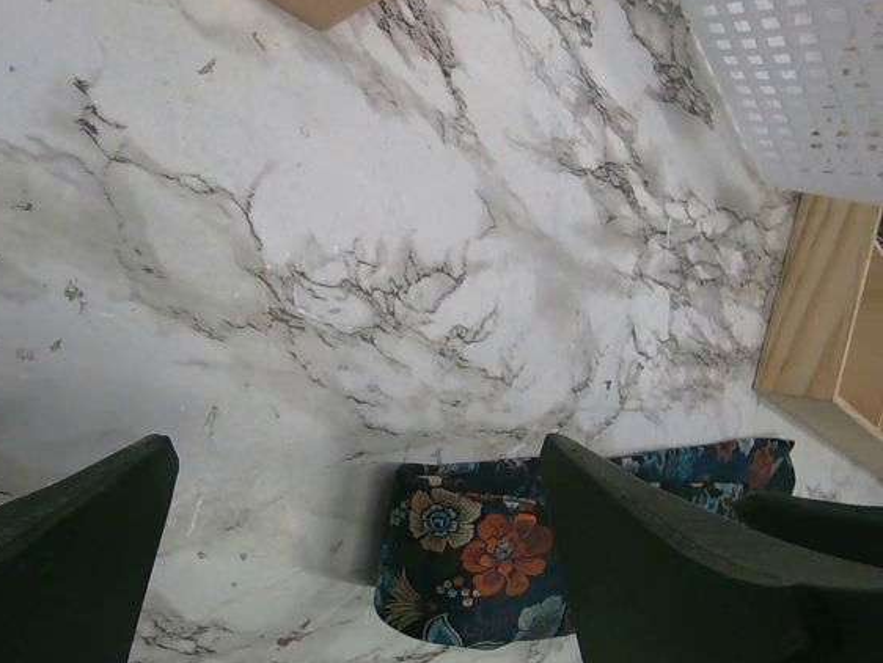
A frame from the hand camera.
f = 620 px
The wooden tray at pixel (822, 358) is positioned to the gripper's right.
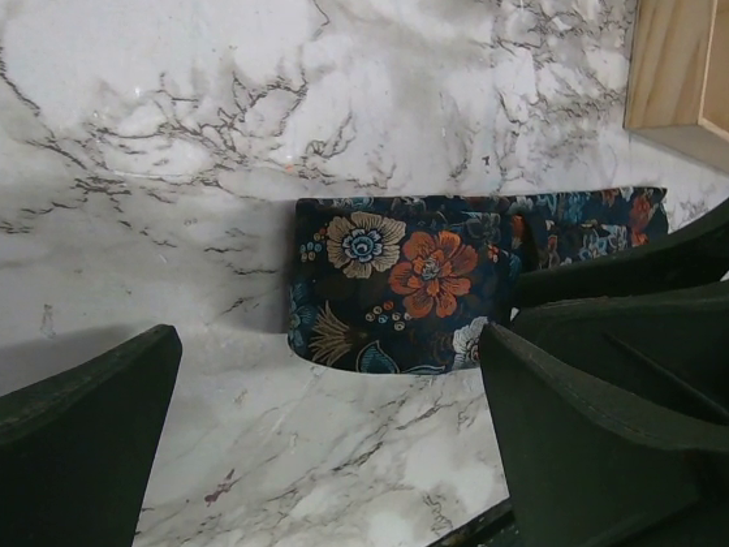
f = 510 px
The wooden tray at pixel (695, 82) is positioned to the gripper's right.
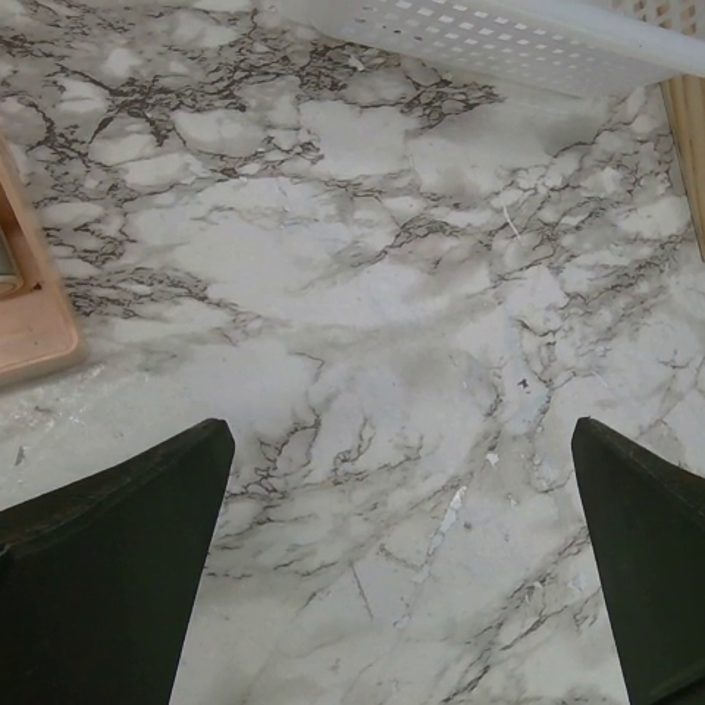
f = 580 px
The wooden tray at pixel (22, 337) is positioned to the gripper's left.
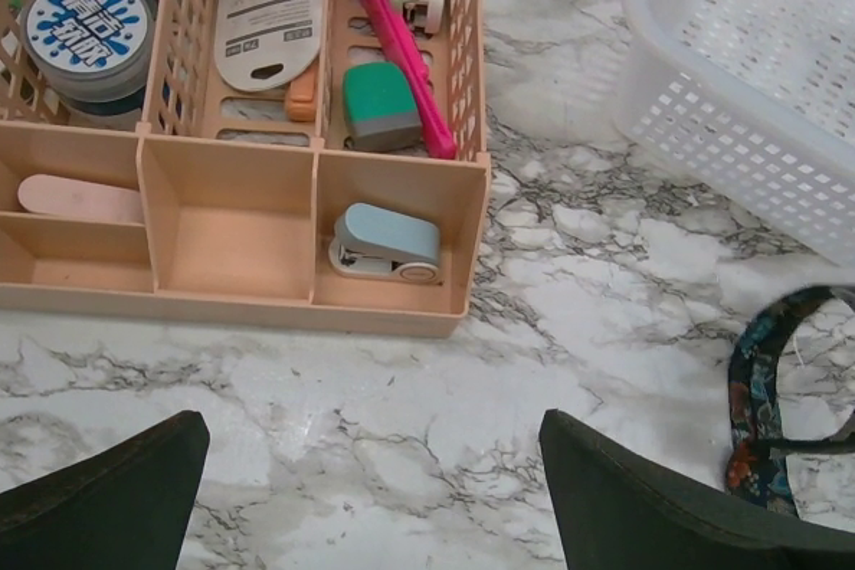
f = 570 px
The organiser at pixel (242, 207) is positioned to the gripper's left.
